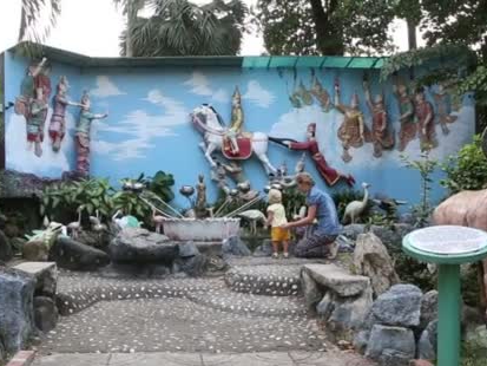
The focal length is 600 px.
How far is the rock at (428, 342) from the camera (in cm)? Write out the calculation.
Edge pixels: (432, 320), (431, 361)
Actual size ~ 34.0 cm
Size in the image = sqrt((432 - 431)**2 + (361 - 320)**2) = 41 px
Distance from the camera = focal length * actual size / size in the image = 600 * 34.0 / 41 = 497.6 cm
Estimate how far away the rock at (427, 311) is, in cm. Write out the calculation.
Edge pixels: (428, 290), (424, 327)
Actual size ~ 32.3 cm
Size in the image = sqrt((428 - 424)**2 + (327 - 290)**2) = 37 px
Distance from the camera = focal length * actual size / size in the image = 600 * 32.3 / 37 = 523.8 cm
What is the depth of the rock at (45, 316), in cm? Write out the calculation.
Edge pixels: (41, 295), (46, 332)
Actual size ~ 37.6 cm
Size in the image = sqrt((46 - 41)**2 + (332 - 295)**2) = 37 px
Distance from the camera = focal length * actual size / size in the image = 600 * 37.6 / 37 = 609.7 cm
